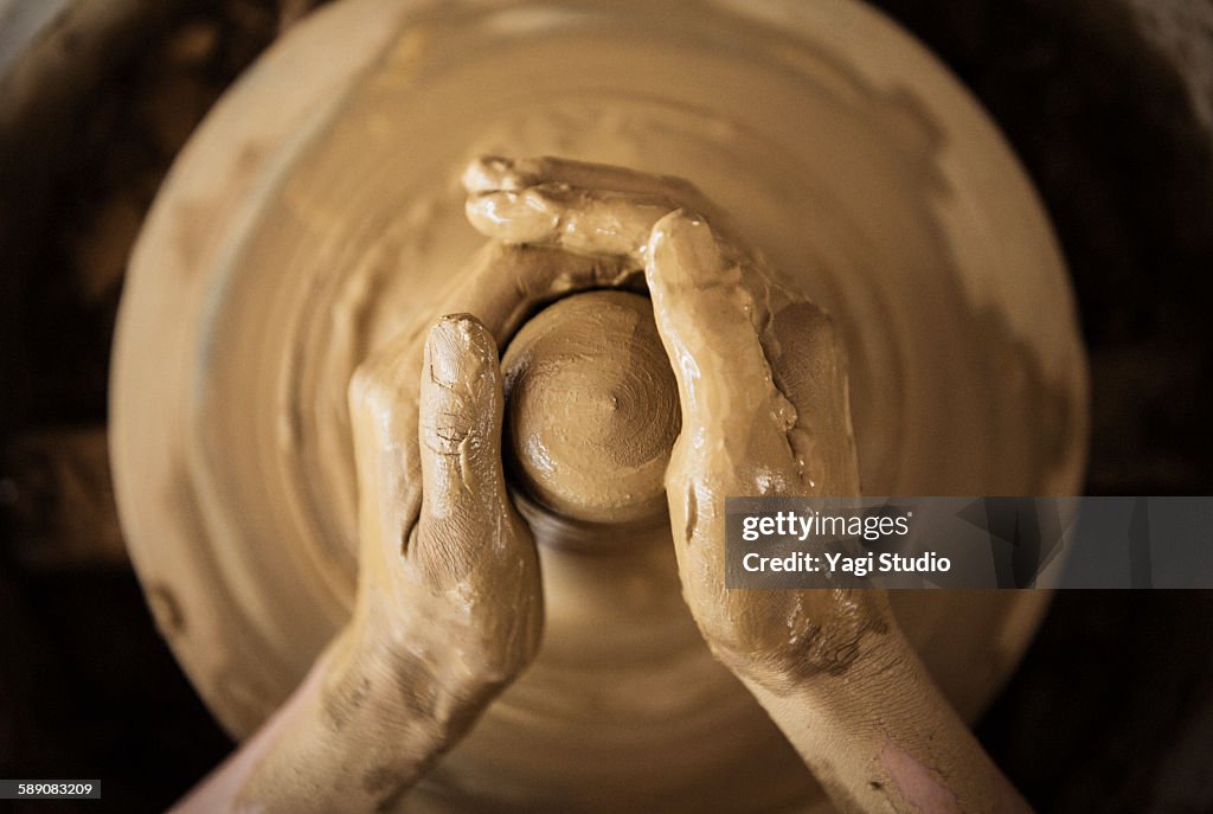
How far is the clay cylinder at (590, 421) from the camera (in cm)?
41.6
